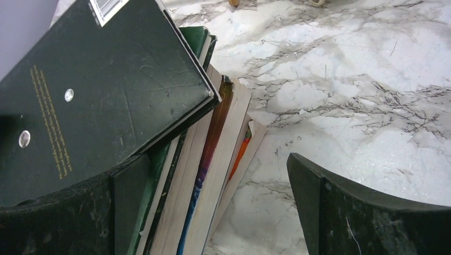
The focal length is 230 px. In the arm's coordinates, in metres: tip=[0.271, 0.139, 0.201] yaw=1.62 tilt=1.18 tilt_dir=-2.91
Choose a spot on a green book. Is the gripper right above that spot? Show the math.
Green book: at (163, 153)
Going straight down, the gripper lands at: (277, 175)
Gap right in the image ≈ -0.033 m
Gap up in the image ≈ 0.003 m
Image right, in the arm's axes = (cos(yaw), sin(yaw)) = (cos(1.62), sin(1.62)) = (-0.049, 0.999)
Image up, in the arm's axes = (-sin(yaw), cos(yaw)) = (-0.999, -0.049)
Move = gap right * image right + gap up * image up = -0.033 * (-0.049, 0.999) + 0.003 * (-0.999, -0.049) = (-0.001, -0.033) m
Target = tip + move = (0.271, 0.139) + (-0.001, -0.033) = (0.270, 0.106) m
Distance to move = sqrt((-0.001)^2 + (-0.033)^2) = 0.033 m
Lined up (within 0.02 m)? 0.033 >= 0.02, so no
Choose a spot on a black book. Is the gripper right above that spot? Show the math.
Black book: at (107, 90)
Going straight down, the gripper lands at: (277, 175)
Gap right in the image ≈ -0.071 m
Gap up in the image ≈ 0.049 m
Image right, in the arm's axes = (cos(yaw), sin(yaw)) = (cos(1.62), sin(1.62)) = (-0.049, 0.999)
Image up, in the arm's axes = (-sin(yaw), cos(yaw)) = (-0.999, -0.049)
Move = gap right * image right + gap up * image up = -0.071 * (-0.049, 0.999) + 0.049 * (-0.999, -0.049) = (-0.045, -0.073) m
Target = tip + move = (0.271, 0.139) + (-0.045, -0.073) = (0.226, 0.066) m
Distance to move = sqrt((-0.045)^2 + (-0.073)^2) = 0.086 m
Lined up (within 0.02 m)? 0.086 >= 0.02, so no
